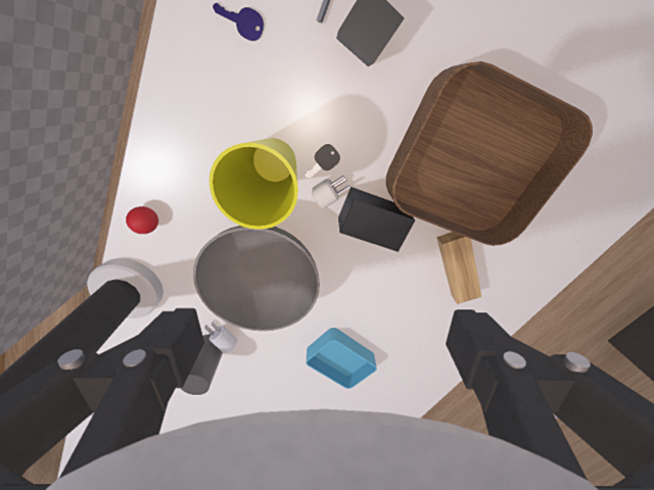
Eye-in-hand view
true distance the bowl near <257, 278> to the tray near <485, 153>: 0.321 meters
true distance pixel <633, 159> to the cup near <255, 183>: 0.430 meters
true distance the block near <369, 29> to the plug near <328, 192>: 0.148 meters
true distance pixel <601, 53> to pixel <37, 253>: 1.234 meters
